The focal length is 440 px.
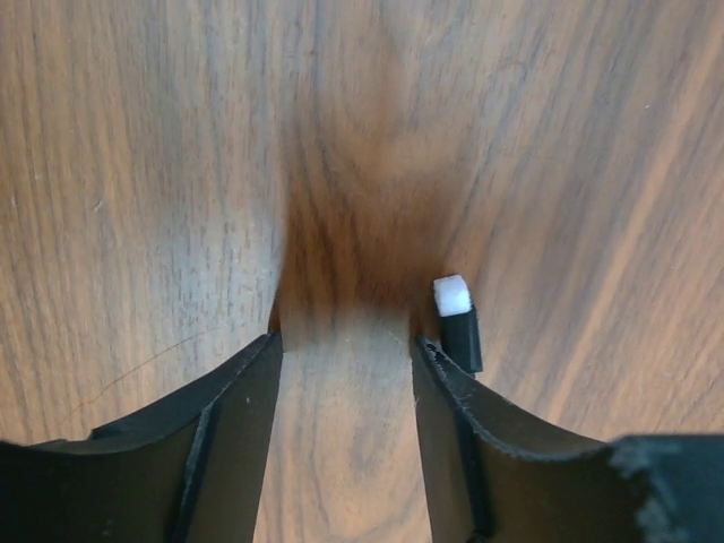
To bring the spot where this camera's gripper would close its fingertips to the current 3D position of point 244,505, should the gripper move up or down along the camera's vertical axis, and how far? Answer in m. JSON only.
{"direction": "down", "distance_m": 0.030}

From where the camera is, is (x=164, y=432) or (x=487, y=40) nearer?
(x=164, y=432)

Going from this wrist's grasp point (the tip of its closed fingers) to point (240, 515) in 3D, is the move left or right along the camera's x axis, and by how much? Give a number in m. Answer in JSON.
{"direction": "left", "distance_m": 0.021}

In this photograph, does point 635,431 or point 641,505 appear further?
point 635,431

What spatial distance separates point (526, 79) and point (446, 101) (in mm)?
22

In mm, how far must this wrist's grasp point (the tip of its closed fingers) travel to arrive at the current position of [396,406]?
34

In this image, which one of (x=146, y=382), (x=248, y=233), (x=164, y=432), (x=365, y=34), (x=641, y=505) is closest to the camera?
(x=641, y=505)

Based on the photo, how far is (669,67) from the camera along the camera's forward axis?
0.390 feet

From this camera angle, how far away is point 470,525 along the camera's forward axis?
0.07m

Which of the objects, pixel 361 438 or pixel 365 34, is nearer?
pixel 365 34

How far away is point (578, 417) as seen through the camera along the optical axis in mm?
165

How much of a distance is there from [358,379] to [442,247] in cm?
5.7

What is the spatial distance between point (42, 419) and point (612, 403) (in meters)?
0.22

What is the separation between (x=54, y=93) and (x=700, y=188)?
0.624ft

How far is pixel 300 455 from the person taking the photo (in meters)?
0.17

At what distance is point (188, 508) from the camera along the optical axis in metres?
0.07

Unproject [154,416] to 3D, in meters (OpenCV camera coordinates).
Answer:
(-0.040, 0.026, 0.082)

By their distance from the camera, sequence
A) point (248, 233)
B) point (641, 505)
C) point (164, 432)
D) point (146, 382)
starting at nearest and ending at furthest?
1. point (641, 505)
2. point (164, 432)
3. point (248, 233)
4. point (146, 382)

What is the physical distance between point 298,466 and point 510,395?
0.288 ft

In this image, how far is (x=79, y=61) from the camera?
0.12 m

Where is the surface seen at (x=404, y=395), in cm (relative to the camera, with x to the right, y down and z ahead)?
(1.3, 4.4, 16.1)

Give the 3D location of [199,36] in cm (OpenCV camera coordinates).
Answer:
(-4.5, -6.4, 11.6)

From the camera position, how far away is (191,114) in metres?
0.12

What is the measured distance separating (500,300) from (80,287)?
5.49 inches

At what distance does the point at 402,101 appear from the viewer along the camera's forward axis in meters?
0.12

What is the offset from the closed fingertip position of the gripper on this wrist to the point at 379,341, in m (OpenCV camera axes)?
(0.012, -0.002, 0.004)

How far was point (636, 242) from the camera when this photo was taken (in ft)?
0.45
